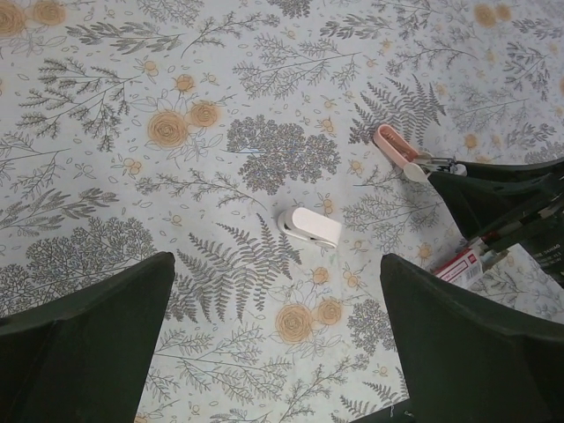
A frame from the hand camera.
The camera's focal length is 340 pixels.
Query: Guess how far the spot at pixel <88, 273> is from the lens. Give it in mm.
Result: Its depth is about 309mm.
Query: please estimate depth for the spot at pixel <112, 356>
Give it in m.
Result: It's about 0.096m away.
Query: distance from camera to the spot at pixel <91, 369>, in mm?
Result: Roughly 86mm from the viewpoint.
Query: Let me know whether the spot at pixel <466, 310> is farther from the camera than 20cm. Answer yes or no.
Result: no
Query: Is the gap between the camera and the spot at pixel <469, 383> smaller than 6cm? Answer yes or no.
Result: no
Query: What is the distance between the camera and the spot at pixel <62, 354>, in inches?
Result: The spot at pixel <62, 354> sits about 3.0in away.
